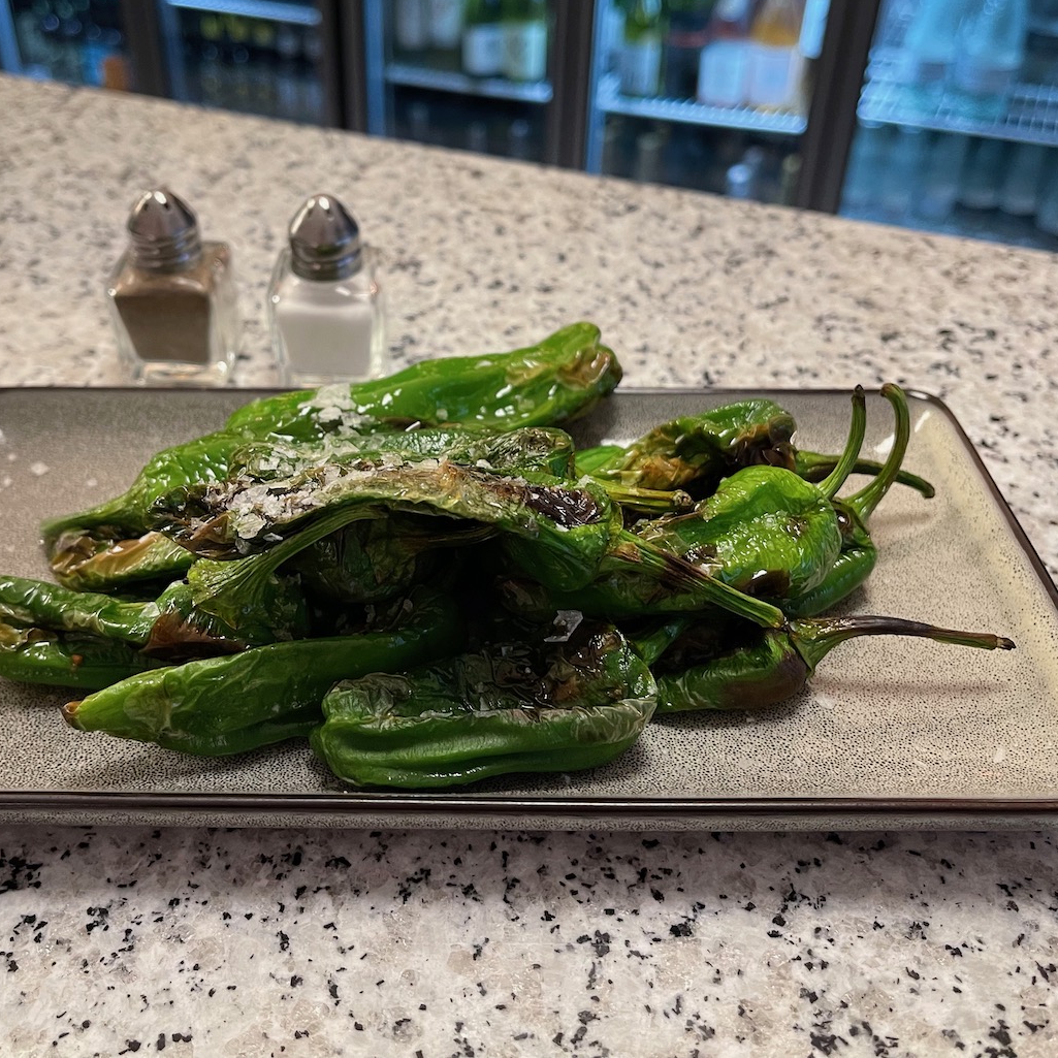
**How far does the blistered shishito pepper at (503, 504) extend at its longest? No need to be exact.**
0.12 meters

**What depth would a depth sensor at the camera report for the pile of green pepper at (450, 572)? No need to be exact.**
0.34 meters

**Find the depth of the blistered shishito pepper at (503, 504). No need to be exact.**
0.31 meters

